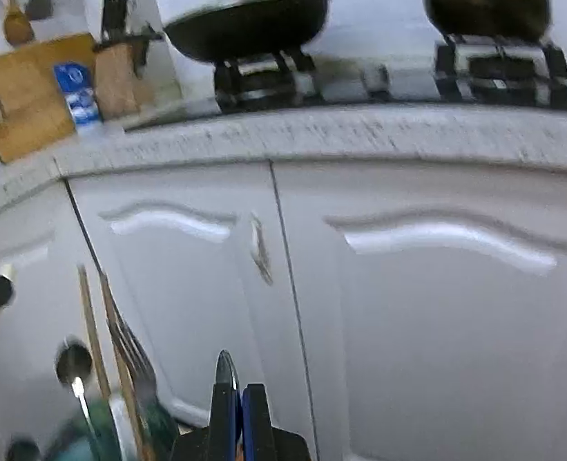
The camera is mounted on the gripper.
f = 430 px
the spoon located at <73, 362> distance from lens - 26 cm
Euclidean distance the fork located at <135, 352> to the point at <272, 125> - 31 cm
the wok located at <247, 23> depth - 66 cm
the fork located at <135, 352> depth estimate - 27 cm
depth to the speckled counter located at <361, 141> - 45 cm
